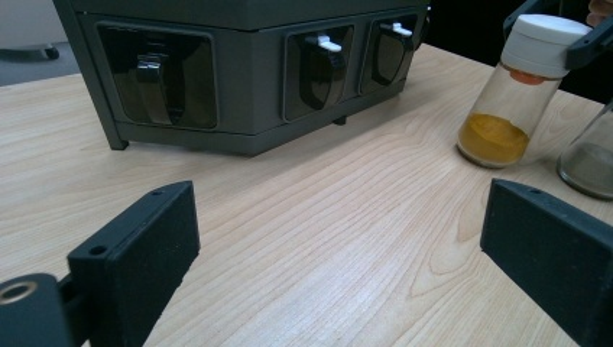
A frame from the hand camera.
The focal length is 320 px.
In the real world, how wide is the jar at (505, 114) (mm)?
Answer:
My estimate is 61 millimeters.
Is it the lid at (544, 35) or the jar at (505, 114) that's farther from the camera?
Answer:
the jar
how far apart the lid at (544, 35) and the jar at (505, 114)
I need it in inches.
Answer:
The distance is about 3.1 inches.
